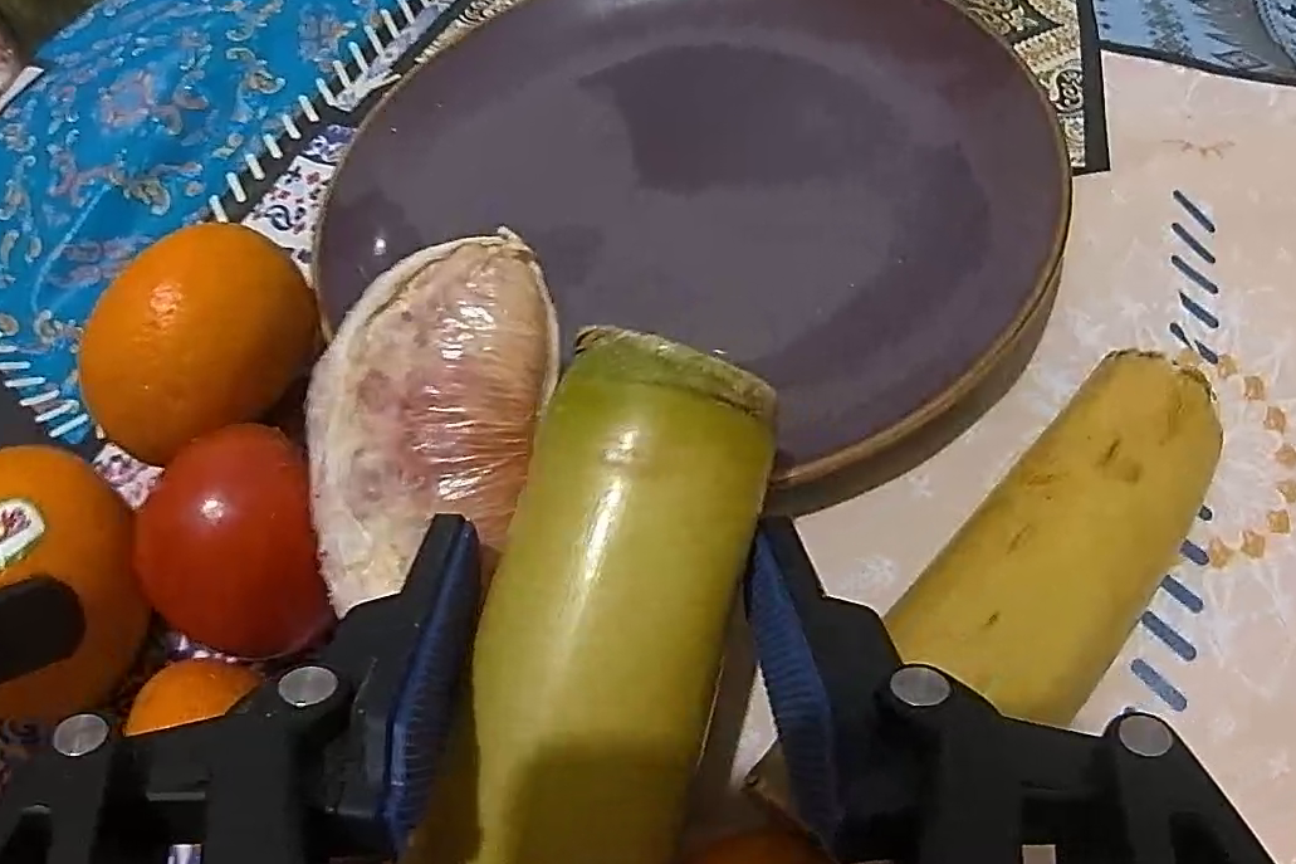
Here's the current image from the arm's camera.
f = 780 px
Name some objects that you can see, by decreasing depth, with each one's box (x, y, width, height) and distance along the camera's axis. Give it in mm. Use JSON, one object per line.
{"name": "orange fruit", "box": [79, 223, 238, 244], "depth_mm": 149}
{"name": "peeled pomelo segment", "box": [307, 230, 252, 384], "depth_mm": 131}
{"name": "red tomato", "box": [133, 424, 200, 235], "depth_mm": 126}
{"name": "orange fruit", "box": [123, 658, 140, 76], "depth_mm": 116}
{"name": "yellow cylindrical vegetable", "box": [886, 351, 336, 375], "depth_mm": 98}

